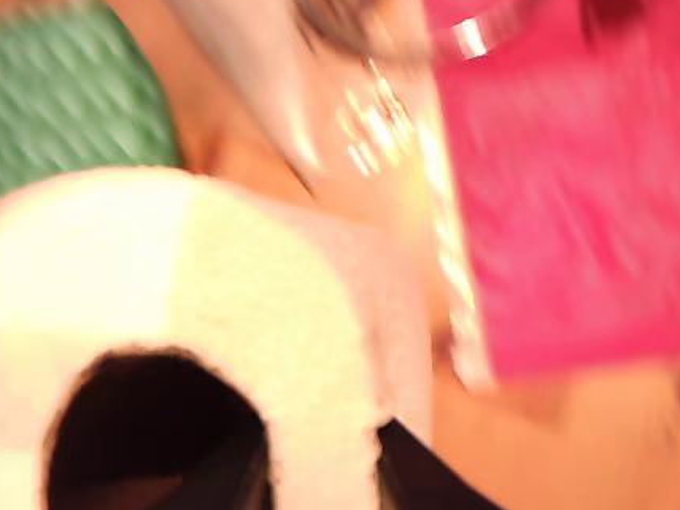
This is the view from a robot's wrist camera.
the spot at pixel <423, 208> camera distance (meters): 0.338
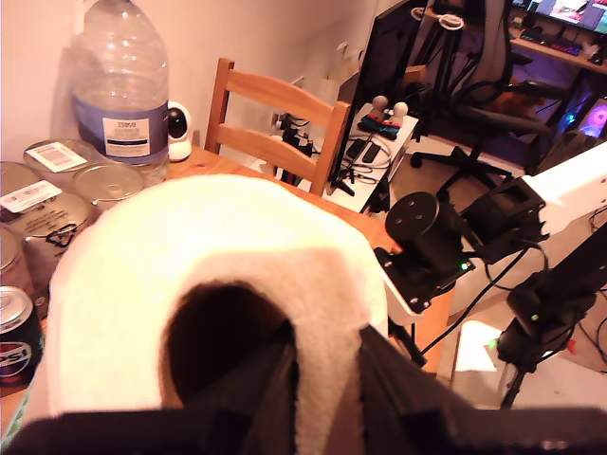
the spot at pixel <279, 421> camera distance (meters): 0.098
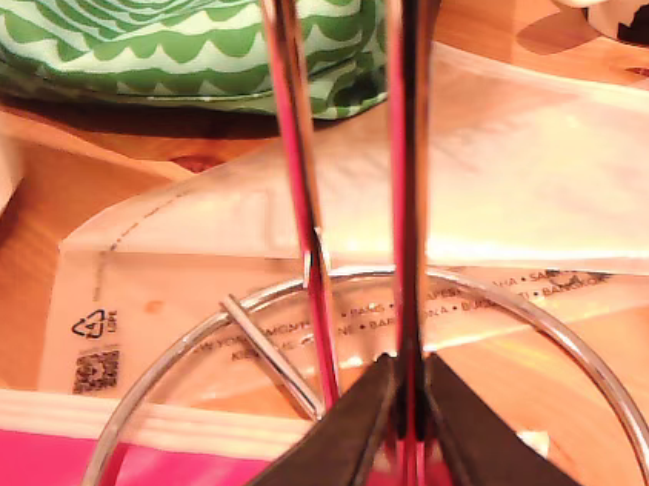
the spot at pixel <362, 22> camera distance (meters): 0.240
